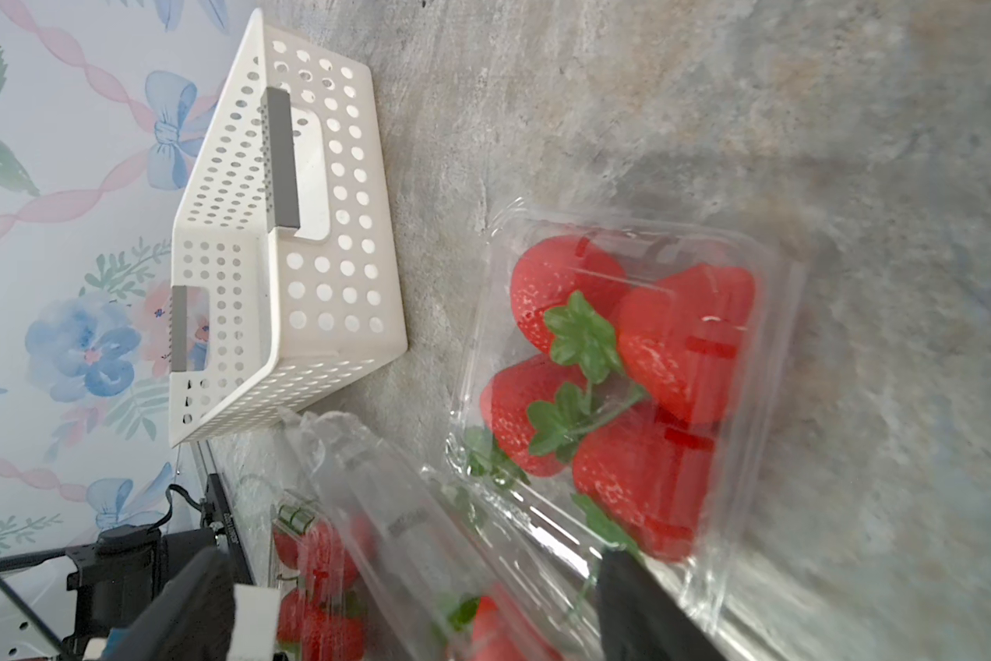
Operator: Tool tip moves 30 centimeters along its heading. Still short of the white basket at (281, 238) afterwards?
Robot: Nope
Operator: Please say distance from gripper finger tip until the strawberry at (682, 319). (in centimeters)
Robot: 9.0 centimeters
Operator: is it lined up with the white basket within 3 centimeters or not
Robot: Nope
